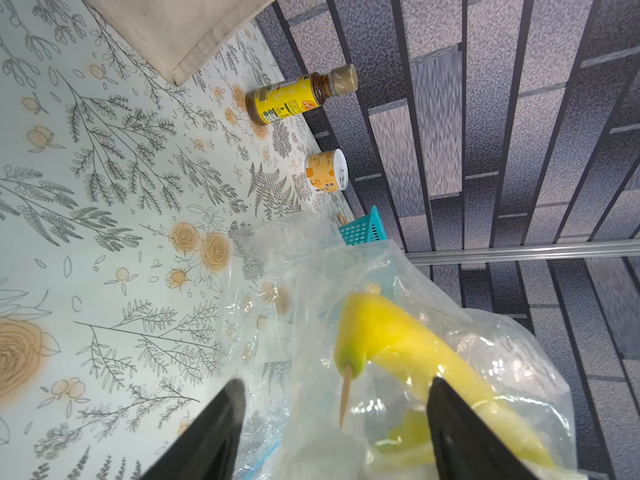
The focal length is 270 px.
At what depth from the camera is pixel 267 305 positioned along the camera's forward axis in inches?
15.24

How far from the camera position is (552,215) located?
712 mm

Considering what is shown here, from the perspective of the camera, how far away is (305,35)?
44.9 centimetres

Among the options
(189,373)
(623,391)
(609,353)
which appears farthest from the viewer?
(609,353)

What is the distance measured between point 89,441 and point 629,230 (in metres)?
1.165

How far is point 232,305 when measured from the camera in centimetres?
32.7

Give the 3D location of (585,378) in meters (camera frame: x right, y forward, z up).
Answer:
(0.665, 0.645, -0.324)

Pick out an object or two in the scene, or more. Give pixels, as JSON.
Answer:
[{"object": "single green-tipped banana", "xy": [393, 341]}]

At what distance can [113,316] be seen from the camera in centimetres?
21.6

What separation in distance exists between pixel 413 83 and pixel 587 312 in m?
0.755

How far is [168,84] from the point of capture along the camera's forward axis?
0.271m

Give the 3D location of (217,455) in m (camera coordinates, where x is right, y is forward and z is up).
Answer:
(-0.029, 0.079, -0.057)

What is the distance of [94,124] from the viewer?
0.213m

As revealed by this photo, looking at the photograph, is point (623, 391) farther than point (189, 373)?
Yes

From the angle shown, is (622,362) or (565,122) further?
(622,362)

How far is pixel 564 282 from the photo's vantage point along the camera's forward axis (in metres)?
0.761

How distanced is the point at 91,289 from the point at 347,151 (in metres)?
0.542

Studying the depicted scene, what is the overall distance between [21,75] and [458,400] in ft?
0.950
